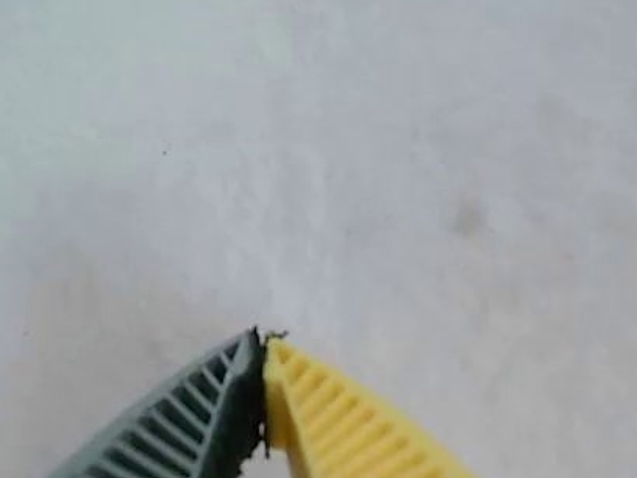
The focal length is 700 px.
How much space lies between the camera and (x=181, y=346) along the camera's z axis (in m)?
0.194

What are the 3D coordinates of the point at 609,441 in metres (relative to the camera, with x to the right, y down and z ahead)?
(0.066, 0.046, 0.161)

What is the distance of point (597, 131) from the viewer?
0.197 m

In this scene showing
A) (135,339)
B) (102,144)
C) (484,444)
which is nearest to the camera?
(484,444)

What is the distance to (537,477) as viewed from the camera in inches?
6.34

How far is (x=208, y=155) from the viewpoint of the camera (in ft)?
0.730

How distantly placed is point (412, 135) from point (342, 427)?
0.120 metres

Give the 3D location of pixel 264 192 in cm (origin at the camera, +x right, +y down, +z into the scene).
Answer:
(-1.6, -1.4, 21.1)

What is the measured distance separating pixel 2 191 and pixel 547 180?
172 millimetres

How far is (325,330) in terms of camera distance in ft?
0.615

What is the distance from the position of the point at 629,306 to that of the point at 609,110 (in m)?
0.059

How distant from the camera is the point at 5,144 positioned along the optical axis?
243mm

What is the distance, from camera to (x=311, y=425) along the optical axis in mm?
109

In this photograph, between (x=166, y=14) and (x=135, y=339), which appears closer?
(x=135, y=339)

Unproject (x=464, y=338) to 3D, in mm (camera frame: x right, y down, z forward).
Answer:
(37, 25, 179)

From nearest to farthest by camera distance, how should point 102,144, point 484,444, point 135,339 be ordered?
point 484,444 < point 135,339 < point 102,144

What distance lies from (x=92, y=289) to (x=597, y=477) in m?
0.144

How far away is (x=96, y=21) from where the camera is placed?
0.262m

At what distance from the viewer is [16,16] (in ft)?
0.894

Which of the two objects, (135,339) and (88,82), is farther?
(88,82)

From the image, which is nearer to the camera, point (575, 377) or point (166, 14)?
point (575, 377)

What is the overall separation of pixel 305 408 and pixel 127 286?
4.30 inches

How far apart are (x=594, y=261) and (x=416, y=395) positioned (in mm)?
57
